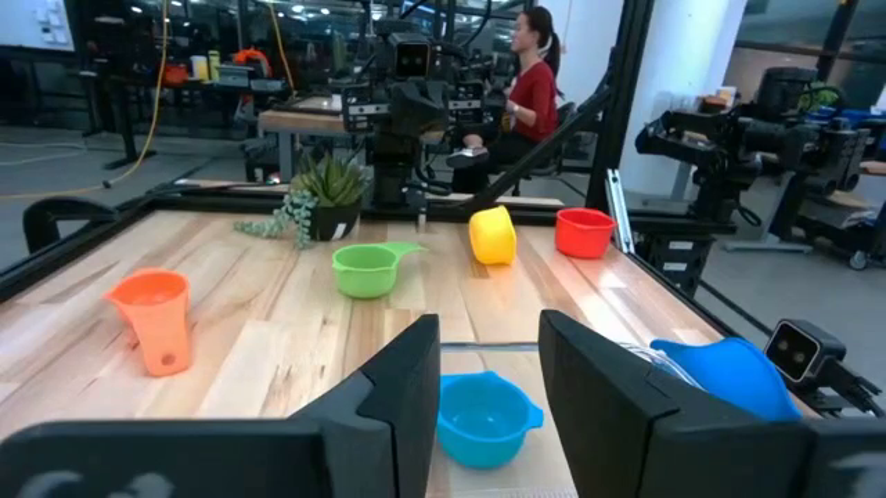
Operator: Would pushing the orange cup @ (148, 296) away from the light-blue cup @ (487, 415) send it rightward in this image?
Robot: no
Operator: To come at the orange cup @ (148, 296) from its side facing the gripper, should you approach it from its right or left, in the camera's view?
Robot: right
